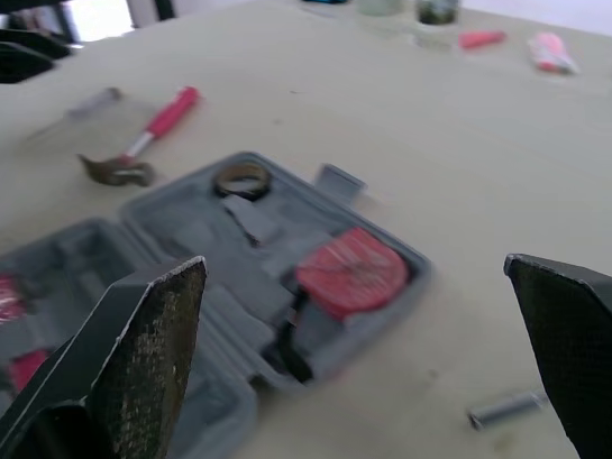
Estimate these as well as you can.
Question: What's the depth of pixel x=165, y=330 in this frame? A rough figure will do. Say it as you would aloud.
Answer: three inches

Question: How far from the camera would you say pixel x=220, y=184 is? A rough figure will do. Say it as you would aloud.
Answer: thirteen inches

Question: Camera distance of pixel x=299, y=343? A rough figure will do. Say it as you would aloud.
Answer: nine inches

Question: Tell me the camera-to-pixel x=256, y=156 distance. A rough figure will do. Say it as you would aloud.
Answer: fourteen inches

